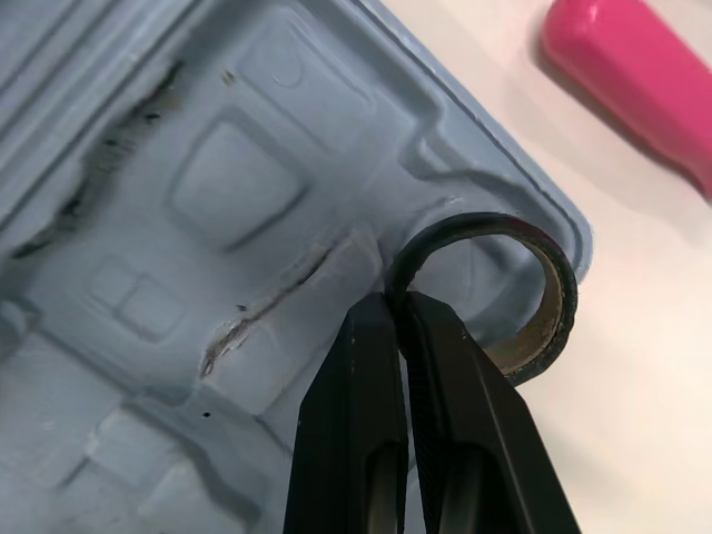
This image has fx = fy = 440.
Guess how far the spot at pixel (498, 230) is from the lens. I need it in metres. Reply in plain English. Looks like 0.100 m.
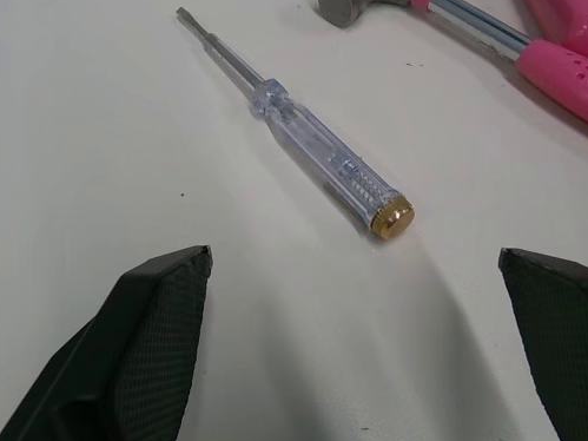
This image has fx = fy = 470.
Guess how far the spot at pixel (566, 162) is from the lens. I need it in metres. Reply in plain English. Looks like 0.150 m.
